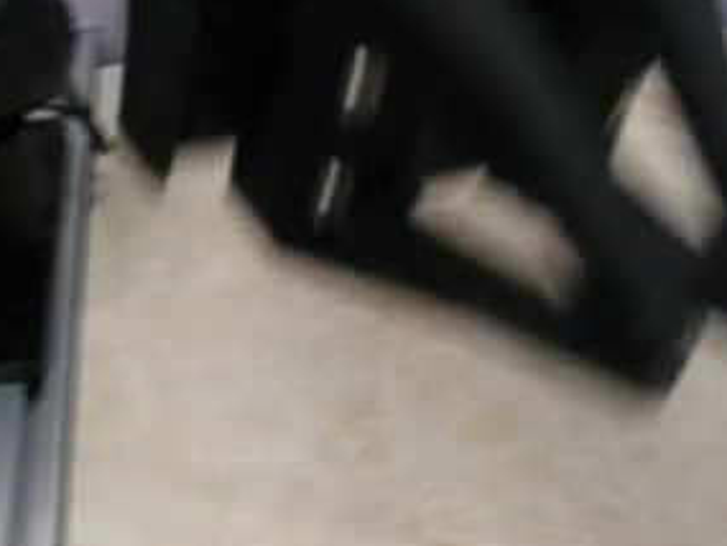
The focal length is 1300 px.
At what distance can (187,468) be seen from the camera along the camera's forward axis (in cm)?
48.9

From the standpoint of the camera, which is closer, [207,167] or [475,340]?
[475,340]

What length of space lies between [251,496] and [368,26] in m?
0.313

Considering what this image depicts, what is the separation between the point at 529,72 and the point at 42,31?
1.208 feet

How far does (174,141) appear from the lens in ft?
0.726

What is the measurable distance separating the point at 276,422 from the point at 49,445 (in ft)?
0.296

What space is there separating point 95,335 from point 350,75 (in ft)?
1.230

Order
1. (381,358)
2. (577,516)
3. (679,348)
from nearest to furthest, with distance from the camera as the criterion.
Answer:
1. (679,348)
2. (577,516)
3. (381,358)

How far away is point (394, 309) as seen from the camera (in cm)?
56.4

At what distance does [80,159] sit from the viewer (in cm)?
65.6

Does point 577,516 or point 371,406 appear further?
point 371,406

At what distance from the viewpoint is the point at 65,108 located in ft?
2.244

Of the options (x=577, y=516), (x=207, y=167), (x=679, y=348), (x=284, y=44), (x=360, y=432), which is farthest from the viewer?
(x=207, y=167)

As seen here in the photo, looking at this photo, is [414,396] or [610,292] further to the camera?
[414,396]

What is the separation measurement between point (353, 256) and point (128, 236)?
1.346 feet

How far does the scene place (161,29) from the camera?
21.1 centimetres

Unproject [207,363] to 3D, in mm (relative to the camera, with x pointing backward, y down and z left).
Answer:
(-537, 38, 65)

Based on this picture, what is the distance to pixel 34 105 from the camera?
531 mm

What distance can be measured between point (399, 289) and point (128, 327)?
361 mm

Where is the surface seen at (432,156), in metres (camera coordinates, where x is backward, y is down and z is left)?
(-0.216, -0.019, -0.011)

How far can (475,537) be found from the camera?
1.512 feet

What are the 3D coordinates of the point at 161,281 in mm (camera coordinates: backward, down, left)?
(-580, 4, 90)

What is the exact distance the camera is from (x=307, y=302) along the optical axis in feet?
1.864
